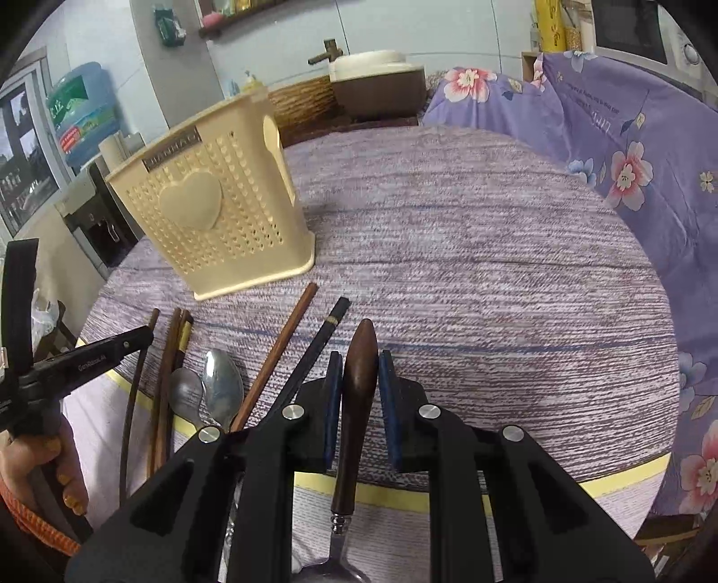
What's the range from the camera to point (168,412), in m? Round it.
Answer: 0.16 meters
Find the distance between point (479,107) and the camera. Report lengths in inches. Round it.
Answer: 20 inches
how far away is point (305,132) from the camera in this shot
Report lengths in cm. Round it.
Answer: 65 centimeters
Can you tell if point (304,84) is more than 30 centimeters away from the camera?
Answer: yes
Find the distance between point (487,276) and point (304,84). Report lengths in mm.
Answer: 723 millimeters
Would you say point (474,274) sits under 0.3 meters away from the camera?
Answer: yes
